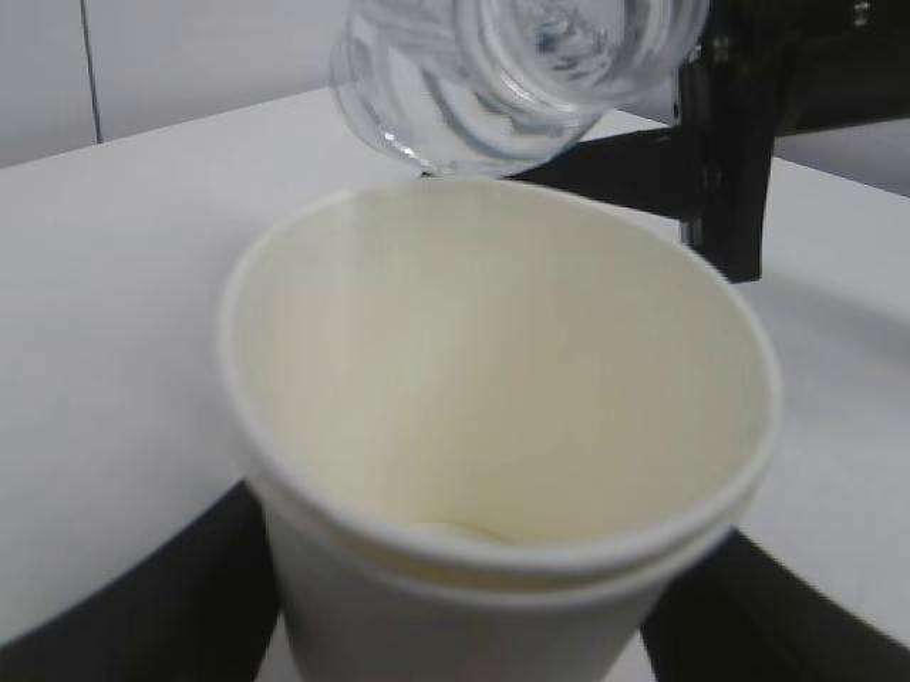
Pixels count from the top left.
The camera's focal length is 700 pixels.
Guess how far the paper cup at [498, 426] is from the lens.
A. 10 in
B. 5 in
B
